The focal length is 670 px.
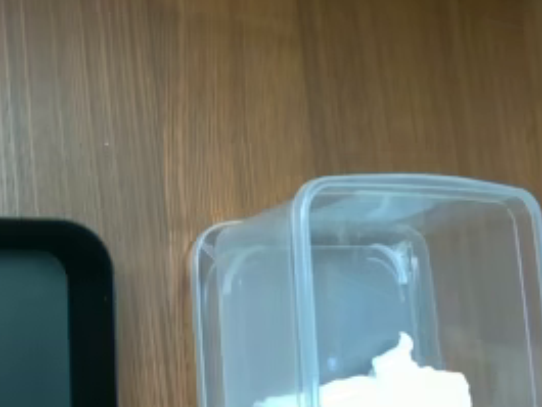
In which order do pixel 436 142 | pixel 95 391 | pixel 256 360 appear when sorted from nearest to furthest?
pixel 95 391 → pixel 256 360 → pixel 436 142

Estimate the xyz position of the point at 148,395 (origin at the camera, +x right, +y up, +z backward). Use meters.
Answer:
(-0.067, -0.105, -0.355)

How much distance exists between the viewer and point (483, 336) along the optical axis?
0.44m

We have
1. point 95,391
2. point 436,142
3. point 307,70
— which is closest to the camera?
point 95,391

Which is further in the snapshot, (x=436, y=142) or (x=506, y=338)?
(x=436, y=142)

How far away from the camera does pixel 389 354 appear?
0.43 metres

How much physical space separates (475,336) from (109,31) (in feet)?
0.99

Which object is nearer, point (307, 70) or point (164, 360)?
point (164, 360)

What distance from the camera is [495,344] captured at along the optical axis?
0.43 m

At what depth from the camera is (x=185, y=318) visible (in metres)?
0.38

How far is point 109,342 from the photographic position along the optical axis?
0.33 metres

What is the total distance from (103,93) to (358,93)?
0.637 ft

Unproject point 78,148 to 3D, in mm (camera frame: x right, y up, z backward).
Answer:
(-104, 29, -361)

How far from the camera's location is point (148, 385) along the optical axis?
356 mm

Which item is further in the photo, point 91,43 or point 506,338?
point 506,338

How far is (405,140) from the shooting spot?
19.97 inches

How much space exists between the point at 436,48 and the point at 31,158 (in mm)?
343

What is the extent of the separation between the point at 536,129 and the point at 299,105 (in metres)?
0.27

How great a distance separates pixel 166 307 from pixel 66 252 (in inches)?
2.65

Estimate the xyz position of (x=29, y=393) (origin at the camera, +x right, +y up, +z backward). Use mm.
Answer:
(-118, -93, -318)

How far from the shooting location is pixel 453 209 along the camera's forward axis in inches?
16.35

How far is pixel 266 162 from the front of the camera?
429 millimetres

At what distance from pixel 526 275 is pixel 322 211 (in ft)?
0.47
